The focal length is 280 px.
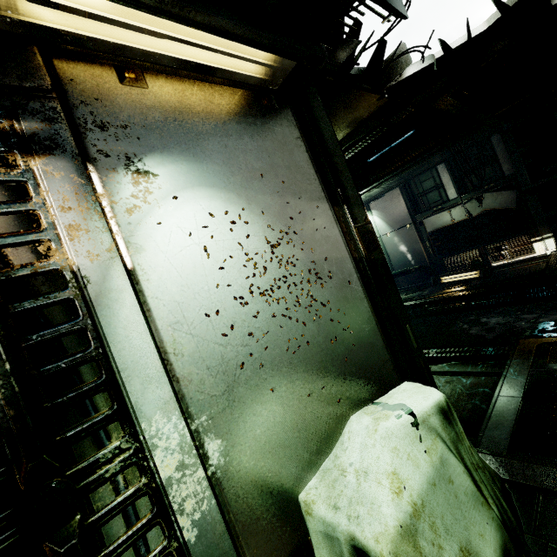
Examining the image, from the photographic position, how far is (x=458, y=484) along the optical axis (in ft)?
3.79

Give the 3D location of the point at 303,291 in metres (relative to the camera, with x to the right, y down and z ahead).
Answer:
(0.16, 0.09, 1.84)

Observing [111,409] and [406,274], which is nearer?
[111,409]

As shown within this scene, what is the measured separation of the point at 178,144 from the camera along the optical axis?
5.09 feet

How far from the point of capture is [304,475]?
1515 millimetres

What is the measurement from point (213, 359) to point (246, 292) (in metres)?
0.40

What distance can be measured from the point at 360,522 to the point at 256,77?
2.56 m

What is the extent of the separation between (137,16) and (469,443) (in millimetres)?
2467

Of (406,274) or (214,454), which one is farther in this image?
(406,274)

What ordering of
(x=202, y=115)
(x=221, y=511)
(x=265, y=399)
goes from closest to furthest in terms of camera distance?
1. (x=221, y=511)
2. (x=265, y=399)
3. (x=202, y=115)

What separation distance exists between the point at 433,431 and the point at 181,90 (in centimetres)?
221

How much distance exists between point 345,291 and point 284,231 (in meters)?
0.66

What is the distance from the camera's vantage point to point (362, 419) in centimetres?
129

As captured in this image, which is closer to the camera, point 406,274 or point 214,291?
point 214,291

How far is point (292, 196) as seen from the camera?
201cm

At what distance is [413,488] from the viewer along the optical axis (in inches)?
40.9

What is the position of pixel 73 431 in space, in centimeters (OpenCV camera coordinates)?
(-74, 55, 100)

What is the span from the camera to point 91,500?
99 centimetres

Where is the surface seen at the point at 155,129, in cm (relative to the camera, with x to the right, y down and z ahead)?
(-66, -80, 149)

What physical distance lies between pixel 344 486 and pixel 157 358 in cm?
93

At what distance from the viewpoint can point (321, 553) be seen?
109cm

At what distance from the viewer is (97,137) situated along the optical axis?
1298mm

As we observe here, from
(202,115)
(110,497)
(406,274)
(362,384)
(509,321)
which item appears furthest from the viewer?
(406,274)
